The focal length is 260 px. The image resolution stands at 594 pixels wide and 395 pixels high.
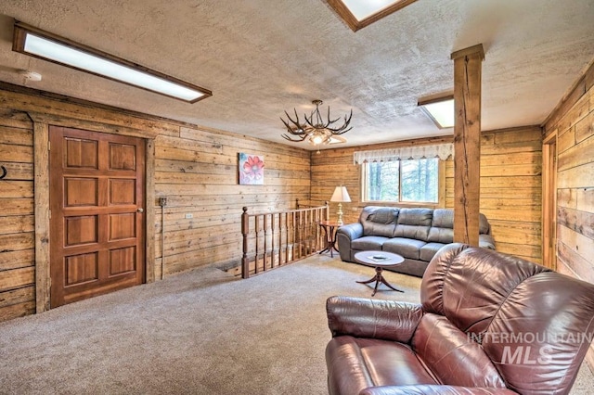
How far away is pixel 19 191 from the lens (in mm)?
2680

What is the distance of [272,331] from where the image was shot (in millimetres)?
2398

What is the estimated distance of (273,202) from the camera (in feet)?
18.4

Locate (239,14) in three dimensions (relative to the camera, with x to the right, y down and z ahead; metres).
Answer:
(-0.33, -1.06, 1.52)

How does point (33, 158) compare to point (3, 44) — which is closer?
point (3, 44)

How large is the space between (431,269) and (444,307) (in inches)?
10.1

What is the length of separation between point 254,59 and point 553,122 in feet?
12.4

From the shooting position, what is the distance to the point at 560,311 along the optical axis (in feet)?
3.20

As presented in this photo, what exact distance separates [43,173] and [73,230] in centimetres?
69

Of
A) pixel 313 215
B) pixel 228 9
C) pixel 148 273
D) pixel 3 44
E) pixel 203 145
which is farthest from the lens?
pixel 313 215

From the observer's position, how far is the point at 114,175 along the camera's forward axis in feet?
11.0

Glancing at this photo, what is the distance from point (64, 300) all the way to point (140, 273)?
0.81 metres

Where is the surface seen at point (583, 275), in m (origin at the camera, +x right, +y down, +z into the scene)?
(2.41, 0.66, 2.21)

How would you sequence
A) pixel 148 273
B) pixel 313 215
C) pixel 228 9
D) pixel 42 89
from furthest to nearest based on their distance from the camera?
1. pixel 313 215
2. pixel 148 273
3. pixel 42 89
4. pixel 228 9

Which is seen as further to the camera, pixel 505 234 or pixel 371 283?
pixel 505 234

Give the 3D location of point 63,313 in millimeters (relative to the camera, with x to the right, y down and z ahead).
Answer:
(-2442, 1218, 2742)

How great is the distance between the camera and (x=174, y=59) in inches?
80.8

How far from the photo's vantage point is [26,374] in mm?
1852

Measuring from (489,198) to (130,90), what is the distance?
5.36 meters

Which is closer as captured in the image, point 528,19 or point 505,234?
point 528,19

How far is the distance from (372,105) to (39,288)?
4200 millimetres

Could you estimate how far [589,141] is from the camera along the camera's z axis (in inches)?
82.0

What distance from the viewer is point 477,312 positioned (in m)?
1.29
